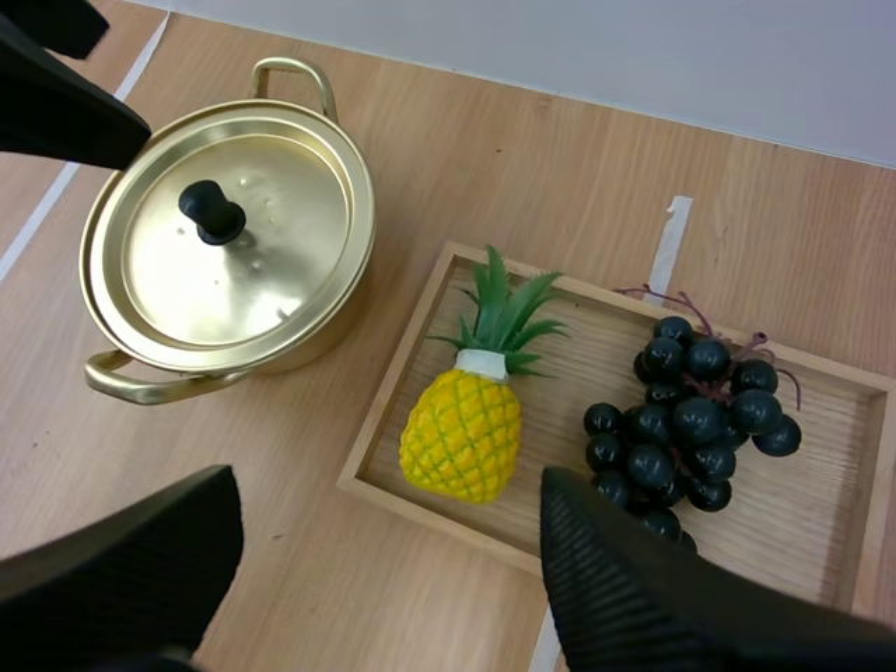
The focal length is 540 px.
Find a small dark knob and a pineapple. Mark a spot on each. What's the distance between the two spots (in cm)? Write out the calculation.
Small dark knob: at (219, 217), depth ≈ 28.1 cm
Pineapple: at (458, 451), depth ≈ 25.4 cm
Difference across the image ≈ 17.0 cm
Depth difference = 28.1 − 25.4 = 2.7 cm
Total distance = √(difference across the image² + depth difference²) = √(17.0² + 2.7²) = 17.2 cm
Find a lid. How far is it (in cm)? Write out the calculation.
Location: (226, 245)
Edges: (92, 313), (363, 162)
Size in the image = √((363 − 92)² + (313 − 162)²) = 310 px
Actual size ≈ 17.1 cm
Depth = focal length × actual size ÷ size in the image = 540 × 17.1 ÷ 310 = 29.8 cm
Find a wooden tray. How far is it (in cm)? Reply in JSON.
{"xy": [801, 528], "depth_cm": 27.6}
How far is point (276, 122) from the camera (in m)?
0.319
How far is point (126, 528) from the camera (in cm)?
8.0
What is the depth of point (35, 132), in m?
0.179
